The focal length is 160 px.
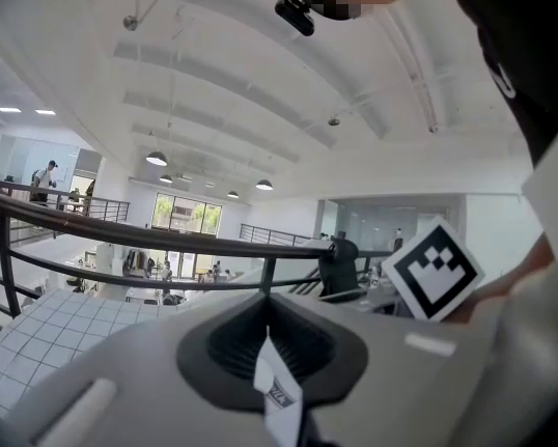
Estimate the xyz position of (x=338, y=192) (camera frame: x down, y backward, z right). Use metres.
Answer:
(-0.837, -4.142, 1.639)

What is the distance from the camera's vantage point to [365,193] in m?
3.646

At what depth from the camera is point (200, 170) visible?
18.164 ft

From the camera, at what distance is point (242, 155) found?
200.80 inches

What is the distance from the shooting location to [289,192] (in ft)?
17.395

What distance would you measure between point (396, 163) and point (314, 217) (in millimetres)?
2572

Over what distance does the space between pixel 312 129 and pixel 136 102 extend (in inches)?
174.09

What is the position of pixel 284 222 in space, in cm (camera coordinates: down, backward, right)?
(-3.3, -532.3, 19.8)

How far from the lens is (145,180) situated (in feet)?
15.528

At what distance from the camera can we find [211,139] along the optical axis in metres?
4.160

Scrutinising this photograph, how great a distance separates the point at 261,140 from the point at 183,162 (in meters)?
3.355

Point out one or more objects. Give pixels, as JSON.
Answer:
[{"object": "small white tag", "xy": [276, 390]}]

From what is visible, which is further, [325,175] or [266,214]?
[266,214]

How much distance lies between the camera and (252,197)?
646.8cm

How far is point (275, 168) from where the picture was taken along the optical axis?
226.60 inches

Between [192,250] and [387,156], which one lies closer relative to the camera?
[192,250]

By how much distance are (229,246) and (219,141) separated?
475.3 centimetres

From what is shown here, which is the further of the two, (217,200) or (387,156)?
(217,200)
